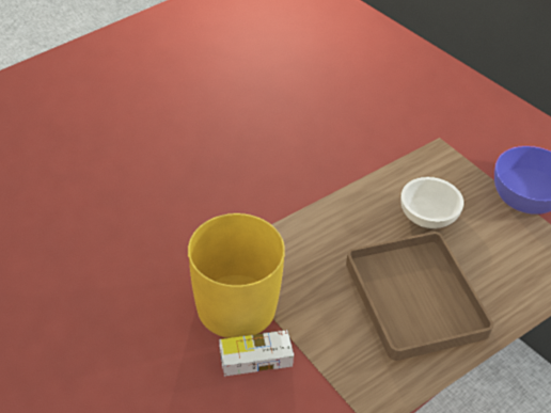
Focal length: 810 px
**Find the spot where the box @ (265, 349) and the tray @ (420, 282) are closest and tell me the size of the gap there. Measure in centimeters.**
10.9

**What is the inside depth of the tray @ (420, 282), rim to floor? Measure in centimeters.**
1.7

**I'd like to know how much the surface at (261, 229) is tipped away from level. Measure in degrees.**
89

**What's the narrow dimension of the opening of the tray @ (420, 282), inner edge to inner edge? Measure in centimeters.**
12.4

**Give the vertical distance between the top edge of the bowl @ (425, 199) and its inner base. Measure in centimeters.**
2.3

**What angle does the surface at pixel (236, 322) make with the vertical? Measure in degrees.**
4

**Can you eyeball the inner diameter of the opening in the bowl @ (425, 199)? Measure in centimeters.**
7.4

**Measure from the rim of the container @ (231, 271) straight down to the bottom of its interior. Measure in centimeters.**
10.6

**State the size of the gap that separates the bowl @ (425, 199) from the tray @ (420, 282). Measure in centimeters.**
0.9

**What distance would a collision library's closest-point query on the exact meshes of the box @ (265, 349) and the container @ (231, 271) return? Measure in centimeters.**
1.0

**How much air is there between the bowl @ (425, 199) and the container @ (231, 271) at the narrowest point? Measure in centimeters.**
21.0

